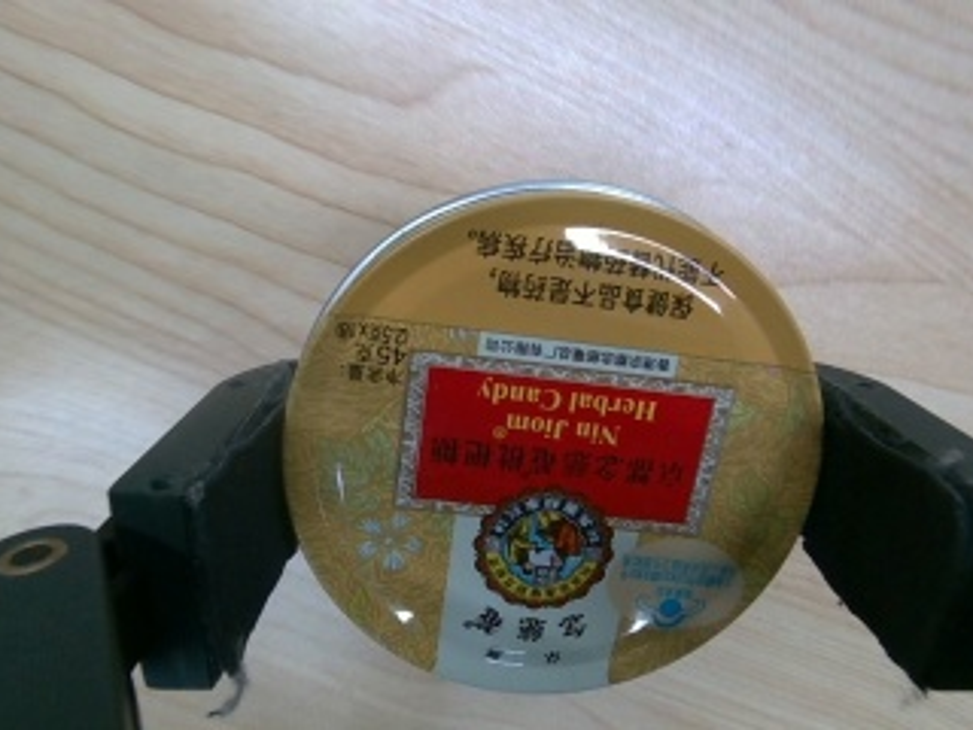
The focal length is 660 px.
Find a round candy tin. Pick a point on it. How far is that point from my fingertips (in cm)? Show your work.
Where the fingertips would meet: pixel (540, 403), depth ≈ 11.2 cm
Round candy tin: pixel (554, 433), depth ≈ 8.2 cm
Forward = object depth - fingertip depth = 8.2 - 11.2 = -3.0 cm
Right of the fingertips ≈ -0.1 cm
Down from the fingertips ≈ 0.2 cm
Distance = √(forward² + right² + down²) = √((-3.0)² + (-0.1)² + 0.2²) = 3.0 cm
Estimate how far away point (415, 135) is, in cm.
13.2
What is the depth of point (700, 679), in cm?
16.7
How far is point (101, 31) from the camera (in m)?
0.125
